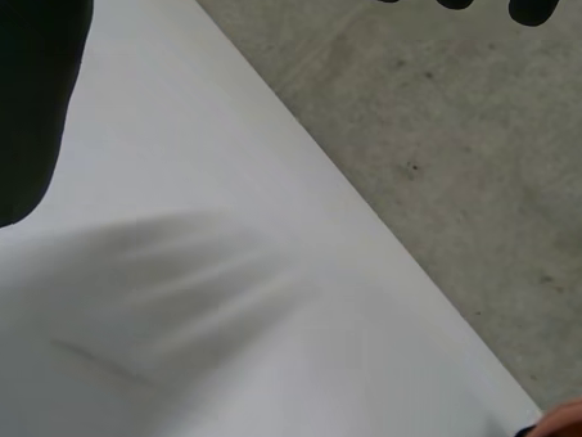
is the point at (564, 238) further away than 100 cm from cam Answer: no
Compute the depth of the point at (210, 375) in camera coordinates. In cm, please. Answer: 23.5 cm
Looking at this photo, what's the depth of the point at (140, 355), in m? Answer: 0.213 m
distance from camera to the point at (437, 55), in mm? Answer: 614 mm
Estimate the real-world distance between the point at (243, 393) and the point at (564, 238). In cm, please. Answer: 48.6 cm
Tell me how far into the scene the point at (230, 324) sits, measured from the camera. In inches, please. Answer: 10.7 in
